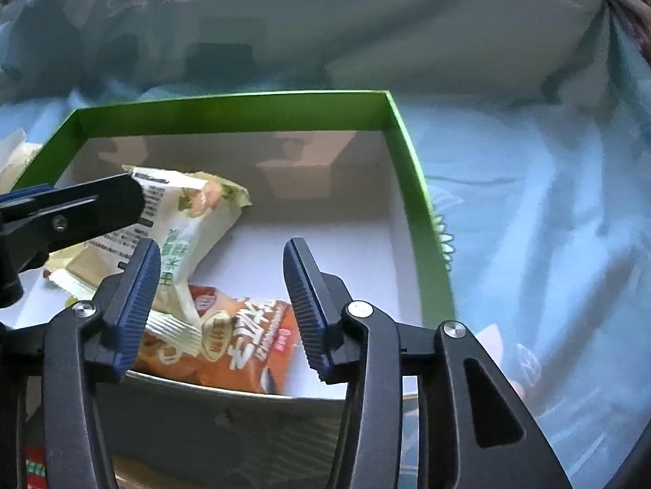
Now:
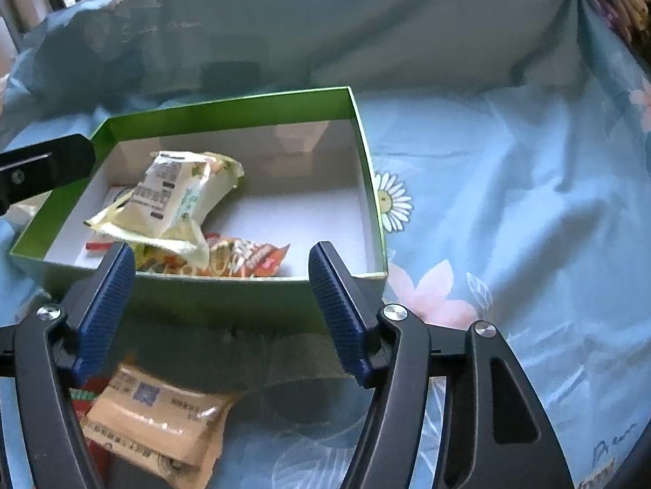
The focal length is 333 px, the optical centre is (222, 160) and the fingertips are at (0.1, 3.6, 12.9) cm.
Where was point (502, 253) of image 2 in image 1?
[551, 316]
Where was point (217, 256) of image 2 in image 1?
[212, 333]
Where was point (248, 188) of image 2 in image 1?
[249, 212]
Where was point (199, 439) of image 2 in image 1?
out of view
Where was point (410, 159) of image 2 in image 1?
[448, 185]
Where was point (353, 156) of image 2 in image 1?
[383, 176]
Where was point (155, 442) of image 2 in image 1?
out of view
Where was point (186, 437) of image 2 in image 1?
out of view
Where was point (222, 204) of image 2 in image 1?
[218, 244]
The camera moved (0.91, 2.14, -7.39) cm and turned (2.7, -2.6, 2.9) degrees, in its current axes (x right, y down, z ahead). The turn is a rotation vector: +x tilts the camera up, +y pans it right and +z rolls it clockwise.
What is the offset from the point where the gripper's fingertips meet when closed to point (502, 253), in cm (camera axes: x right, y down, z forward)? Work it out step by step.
Same point in image 1: (551, 316)
Lens distortion: too large to triangulate
Estimated depth ~ 16.6 cm
Right of the camera ~ 19.8 cm
Down from the camera ~ 6.6 cm
From the fingertips = (right, down, depth) - fingertips = (19.8, 6.6, 16.6) - (0.1, 3.6, 12.9) = (19.7, 3.0, 3.7) cm
Between the fingers? no
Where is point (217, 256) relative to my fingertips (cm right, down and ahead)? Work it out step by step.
Same point in image 1: (212, 333)
Lens distortion: too large to triangulate
Estimated depth ~ 20.0 cm
Right of the camera ~ -0.4 cm
Down from the camera ~ 5.9 cm
From the fingertips = (right, down, depth) - fingertips = (-0.4, 5.9, 20.0) - (0.1, 3.6, 12.9) = (-0.5, 2.3, 7.1) cm
Between the fingers? no
